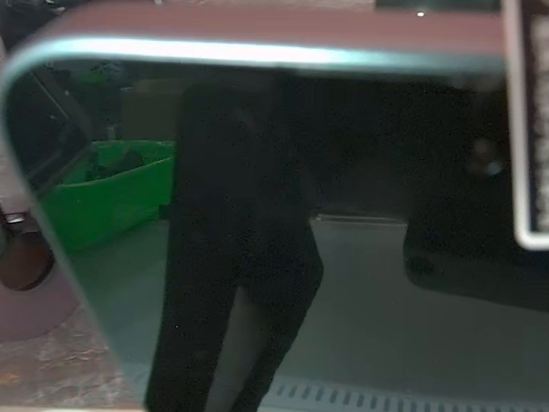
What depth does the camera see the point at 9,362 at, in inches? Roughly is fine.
Somewhere near 13 in.

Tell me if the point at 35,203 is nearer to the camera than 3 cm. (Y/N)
N

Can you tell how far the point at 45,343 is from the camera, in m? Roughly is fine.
The point at 45,343 sits about 0.34 m away.

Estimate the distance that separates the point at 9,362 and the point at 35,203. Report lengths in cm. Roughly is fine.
It's about 32 cm.

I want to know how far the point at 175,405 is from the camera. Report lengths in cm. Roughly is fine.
About 8 cm from the camera.

